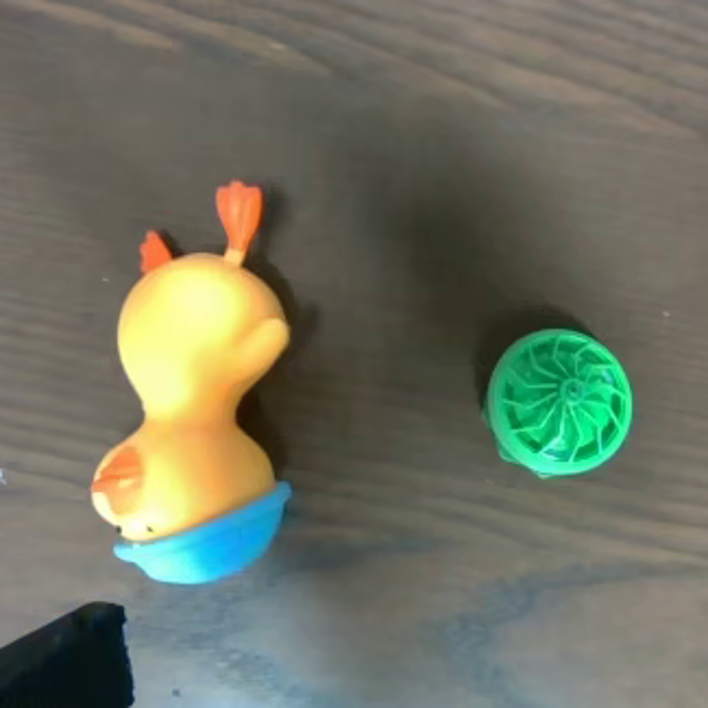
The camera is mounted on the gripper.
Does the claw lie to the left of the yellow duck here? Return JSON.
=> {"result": false}
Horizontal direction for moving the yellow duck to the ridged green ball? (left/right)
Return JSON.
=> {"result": "right"}
